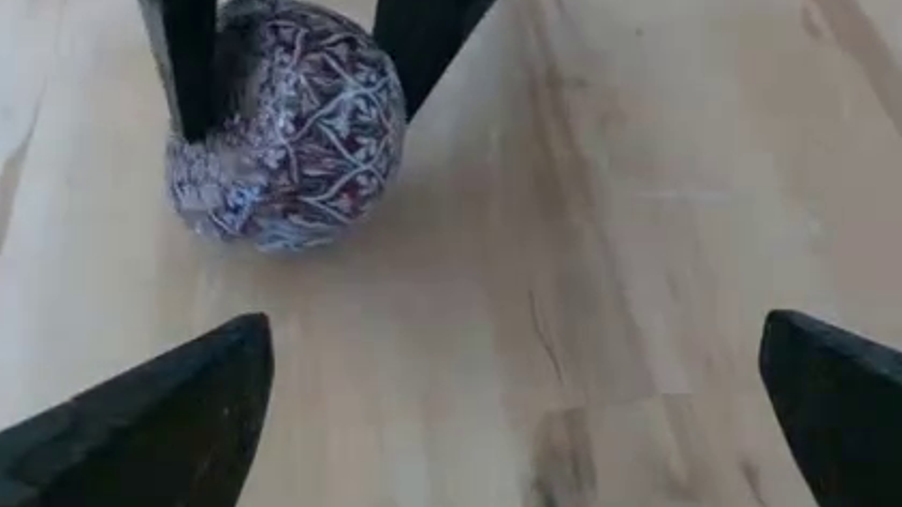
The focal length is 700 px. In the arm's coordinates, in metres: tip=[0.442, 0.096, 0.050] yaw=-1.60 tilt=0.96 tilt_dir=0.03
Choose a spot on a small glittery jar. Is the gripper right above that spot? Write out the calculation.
Small glittery jar: at (275, 185)
Spot straight below the gripper: (527, 454)
Error right in the image ≈ -0.050 m
Error up in the image ≈ 0.043 m
Image right, in the arm's axes = (cos(yaw), sin(yaw)) = (cos(-1.60), sin(-1.60)) = (-0.029, -1.000)
Image up, in the arm's axes = (-sin(yaw), cos(yaw)) = (1.000, -0.029)
Move = error right × image right + error up × image up = -0.050 × (-0.029, -1.000) + 0.043 × (1.000, -0.029) = (0.044, 0.049) m
Goal = tip + move = (0.442, 0.096) + (0.044, 0.049) = (0.486, 0.145) m
Distance to move = √(0.044² + 0.049²) = 0.066 m
Lined up (within 0.02 m)? 0.066 ≥ 0.02, so no
